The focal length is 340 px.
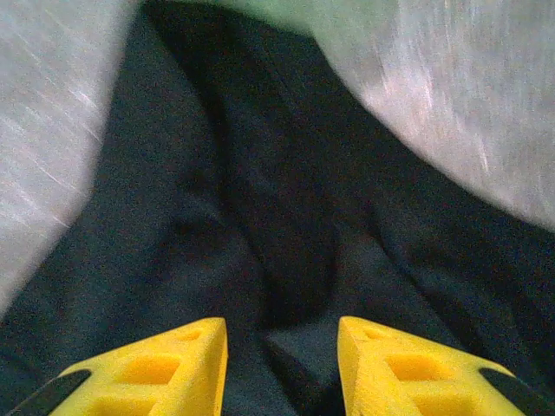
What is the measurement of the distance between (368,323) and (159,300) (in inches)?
4.97

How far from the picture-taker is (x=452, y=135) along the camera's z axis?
0.459ft

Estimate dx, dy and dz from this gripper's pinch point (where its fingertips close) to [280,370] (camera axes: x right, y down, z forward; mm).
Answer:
(-1, 41, 62)

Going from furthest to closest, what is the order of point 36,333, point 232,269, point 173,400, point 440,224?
point 36,333
point 232,269
point 440,224
point 173,400

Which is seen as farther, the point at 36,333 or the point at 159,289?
the point at 36,333

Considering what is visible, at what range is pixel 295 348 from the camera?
0.506ft

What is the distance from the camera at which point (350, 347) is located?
78mm

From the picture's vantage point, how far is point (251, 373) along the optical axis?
159 millimetres

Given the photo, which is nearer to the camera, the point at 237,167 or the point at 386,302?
the point at 386,302

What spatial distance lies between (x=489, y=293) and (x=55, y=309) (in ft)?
0.79

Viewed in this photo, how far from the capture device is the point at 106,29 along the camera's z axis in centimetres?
19.6

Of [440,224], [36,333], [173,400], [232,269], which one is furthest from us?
[36,333]

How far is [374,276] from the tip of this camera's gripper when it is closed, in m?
0.07

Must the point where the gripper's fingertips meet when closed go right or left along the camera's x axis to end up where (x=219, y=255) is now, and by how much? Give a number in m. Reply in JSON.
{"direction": "left", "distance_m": 0.031}

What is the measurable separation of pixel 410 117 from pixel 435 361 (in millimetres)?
107

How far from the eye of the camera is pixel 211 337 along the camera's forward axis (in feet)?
0.25

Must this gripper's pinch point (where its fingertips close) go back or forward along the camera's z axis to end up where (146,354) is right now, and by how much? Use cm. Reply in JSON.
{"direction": "back", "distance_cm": 2.3}

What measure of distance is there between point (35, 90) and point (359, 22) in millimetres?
203

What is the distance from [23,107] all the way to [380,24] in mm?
224

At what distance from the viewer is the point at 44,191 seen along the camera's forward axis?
0.21 meters

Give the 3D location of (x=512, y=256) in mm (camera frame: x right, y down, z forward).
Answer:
(92, 21, 134)

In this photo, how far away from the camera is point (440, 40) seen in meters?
0.14

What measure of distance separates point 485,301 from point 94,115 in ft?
0.74

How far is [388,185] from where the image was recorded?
0.486 ft

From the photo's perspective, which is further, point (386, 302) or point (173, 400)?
point (386, 302)

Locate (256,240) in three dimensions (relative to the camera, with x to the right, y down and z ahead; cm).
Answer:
(-1.2, 1.7, 16.6)

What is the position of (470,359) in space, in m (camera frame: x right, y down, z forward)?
(0.038, 0.031, 0.067)
